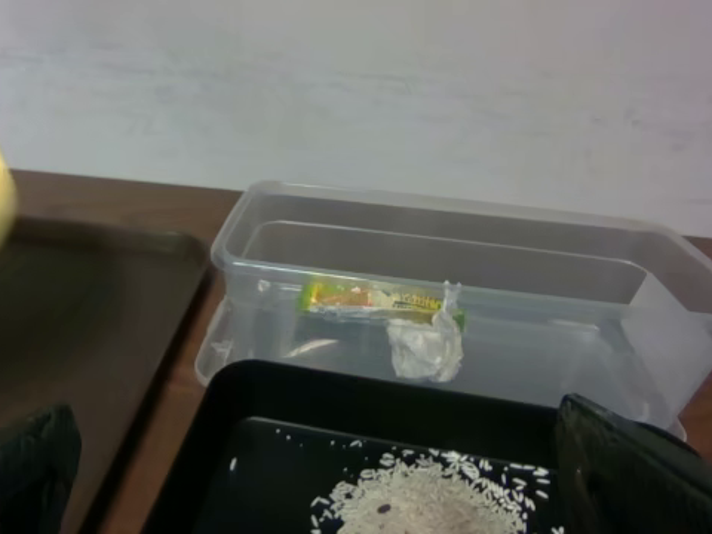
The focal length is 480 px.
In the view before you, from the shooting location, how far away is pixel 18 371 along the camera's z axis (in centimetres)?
29.9

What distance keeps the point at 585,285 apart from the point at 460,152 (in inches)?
9.19

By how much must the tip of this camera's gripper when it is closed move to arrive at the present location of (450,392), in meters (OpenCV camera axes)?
(0.062, 0.036, 0.182)

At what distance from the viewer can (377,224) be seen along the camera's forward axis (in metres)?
0.384

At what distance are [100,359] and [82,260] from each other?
0.470 ft

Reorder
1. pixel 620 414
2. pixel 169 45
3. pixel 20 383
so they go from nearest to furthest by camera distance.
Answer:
1. pixel 20 383
2. pixel 620 414
3. pixel 169 45

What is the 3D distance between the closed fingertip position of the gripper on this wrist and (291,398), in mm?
200

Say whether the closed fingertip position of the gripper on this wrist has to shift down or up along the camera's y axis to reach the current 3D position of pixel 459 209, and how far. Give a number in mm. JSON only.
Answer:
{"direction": "up", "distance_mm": 79}

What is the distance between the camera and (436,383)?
1.012 ft

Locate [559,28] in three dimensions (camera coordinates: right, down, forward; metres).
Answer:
(0.204, -0.240, 0.505)

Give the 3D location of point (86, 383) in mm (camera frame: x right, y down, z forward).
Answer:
(-177, 77, 299)

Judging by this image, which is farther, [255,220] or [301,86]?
[301,86]

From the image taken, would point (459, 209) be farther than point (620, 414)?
Yes

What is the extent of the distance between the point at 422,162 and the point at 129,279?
353mm

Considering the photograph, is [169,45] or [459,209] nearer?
[459,209]

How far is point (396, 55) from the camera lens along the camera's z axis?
0.518 m

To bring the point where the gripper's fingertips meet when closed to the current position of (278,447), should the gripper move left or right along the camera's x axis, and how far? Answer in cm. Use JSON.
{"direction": "left", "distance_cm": 3.6}

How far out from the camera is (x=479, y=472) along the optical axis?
282mm

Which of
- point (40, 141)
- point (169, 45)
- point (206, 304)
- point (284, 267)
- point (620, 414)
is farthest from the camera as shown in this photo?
point (40, 141)

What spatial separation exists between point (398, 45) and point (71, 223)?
1.267ft

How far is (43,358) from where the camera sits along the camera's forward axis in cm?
31.2

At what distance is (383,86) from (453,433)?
1.270 feet

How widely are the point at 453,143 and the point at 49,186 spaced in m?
0.491

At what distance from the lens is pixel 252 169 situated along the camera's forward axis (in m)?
0.586

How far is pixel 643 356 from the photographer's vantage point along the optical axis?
0.329 meters

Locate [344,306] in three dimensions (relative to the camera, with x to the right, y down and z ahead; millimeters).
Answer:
(-7, 23, 280)

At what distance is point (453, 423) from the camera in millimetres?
284
